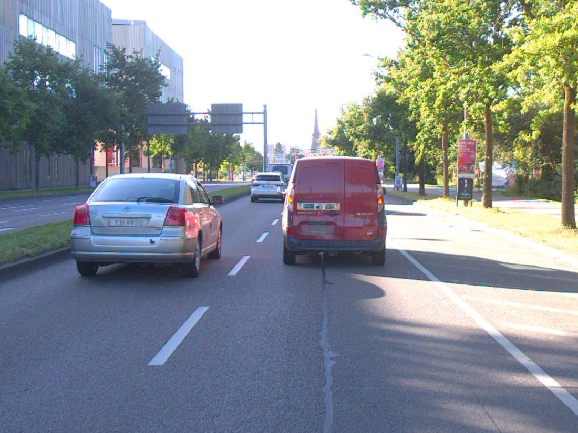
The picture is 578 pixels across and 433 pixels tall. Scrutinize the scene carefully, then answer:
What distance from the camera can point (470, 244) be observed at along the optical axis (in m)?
18.5

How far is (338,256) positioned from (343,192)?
3.16 ft

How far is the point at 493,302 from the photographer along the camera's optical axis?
1020 centimetres

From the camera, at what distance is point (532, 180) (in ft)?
168

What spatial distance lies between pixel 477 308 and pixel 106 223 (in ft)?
15.7

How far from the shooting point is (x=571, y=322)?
346 inches

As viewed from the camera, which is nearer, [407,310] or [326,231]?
[407,310]

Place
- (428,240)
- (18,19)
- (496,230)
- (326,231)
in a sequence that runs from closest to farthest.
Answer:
(326,231)
(428,240)
(496,230)
(18,19)

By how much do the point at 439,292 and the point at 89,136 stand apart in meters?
60.7

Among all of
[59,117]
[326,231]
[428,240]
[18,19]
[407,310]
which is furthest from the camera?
[18,19]

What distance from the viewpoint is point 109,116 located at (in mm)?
70561

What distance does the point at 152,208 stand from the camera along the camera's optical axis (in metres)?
11.2

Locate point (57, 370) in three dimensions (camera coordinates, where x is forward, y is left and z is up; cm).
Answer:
(665, 176, -111)

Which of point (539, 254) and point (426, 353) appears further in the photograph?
point (539, 254)

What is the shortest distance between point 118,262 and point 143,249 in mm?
364

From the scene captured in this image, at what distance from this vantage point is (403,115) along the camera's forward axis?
5026 cm

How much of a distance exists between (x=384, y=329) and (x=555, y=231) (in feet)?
43.0

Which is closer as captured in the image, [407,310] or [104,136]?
[407,310]

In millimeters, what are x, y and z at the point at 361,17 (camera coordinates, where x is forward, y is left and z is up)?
(31565, -2731, 7144)

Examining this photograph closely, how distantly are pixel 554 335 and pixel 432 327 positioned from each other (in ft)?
3.91

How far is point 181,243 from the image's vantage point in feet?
37.0

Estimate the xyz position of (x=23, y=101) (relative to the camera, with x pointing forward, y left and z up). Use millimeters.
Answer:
(50984, 15677, 6535)

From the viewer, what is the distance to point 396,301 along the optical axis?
33.8 ft
